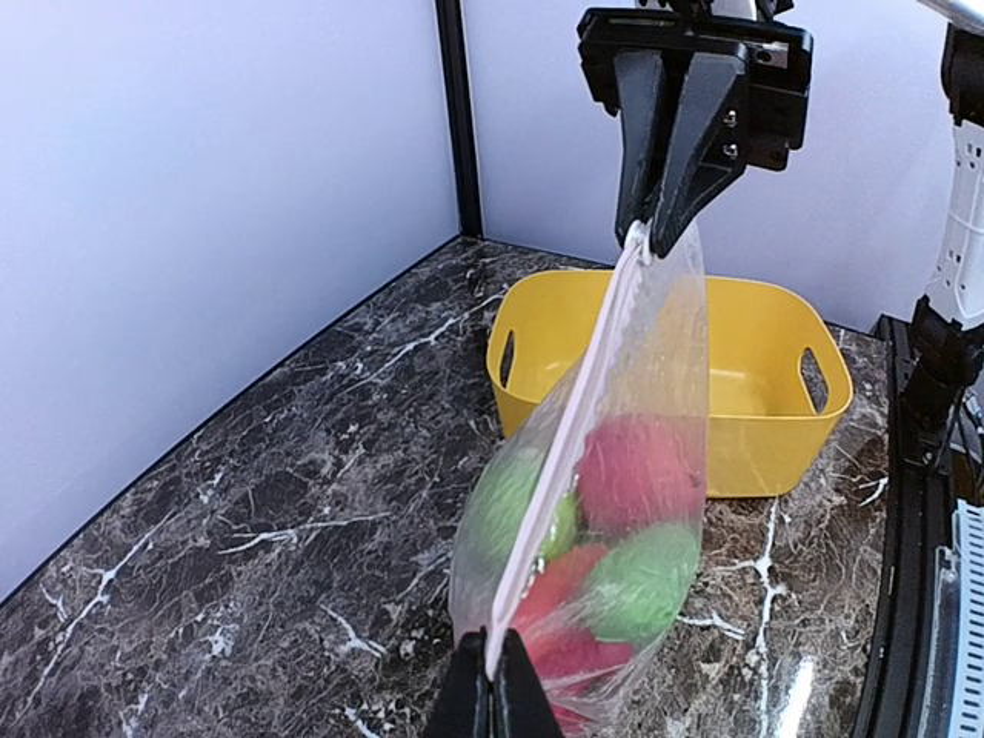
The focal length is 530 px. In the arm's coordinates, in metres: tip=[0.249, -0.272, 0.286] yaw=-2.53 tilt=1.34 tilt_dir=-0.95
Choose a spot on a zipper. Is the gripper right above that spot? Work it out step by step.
Zipper: at (565, 452)
Going straight down, the gripper lands at: (491, 651)
Error right in the image ≈ 0.018 m
Error up in the image ≈ 0.038 m
Image right, in the arm's axes = (cos(yaw), sin(yaw)) = (cos(-2.53), sin(-2.53)) = (-0.819, -0.574)
Image up, in the arm's axes = (-sin(yaw), cos(yaw)) = (0.574, -0.819)
Move = error right · image right + error up · image up = 0.018 · (-0.819, -0.574) + 0.038 · (0.574, -0.819) = (0.007, -0.041) m
Target = tip + move = (0.249, -0.272) + (0.007, -0.041) = (0.256, -0.313) m
Distance to move = √(0.007² + (-0.041)²) = 0.042 m
Lined up (within 0.02 m)? 0.042 ≥ 0.02, so no
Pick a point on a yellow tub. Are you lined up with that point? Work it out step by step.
Yellow tub: at (766, 434)
Going straight down, the gripper lands at: (491, 651)
Error right in the image ≈ 0.198 m
Error up in the image ≈ 0.211 m
Image right, in the arm's axes = (cos(yaw), sin(yaw)) = (cos(-2.53), sin(-2.53)) = (-0.819, -0.574)
Image up, in the arm's axes = (-sin(yaw), cos(yaw)) = (0.574, -0.819)
Move = error right · image right + error up · image up = 0.198 · (-0.819, -0.574) + 0.211 · (0.574, -0.819) = (-0.041, -0.286) m
Target = tip + move = (0.249, -0.272) + (-0.041, -0.286) = (0.208, -0.558) m
Distance to move = √((-0.041)² + (-0.286)²) = 0.289 m
Lined up (within 0.02 m)? 0.289 ≥ 0.02, so no
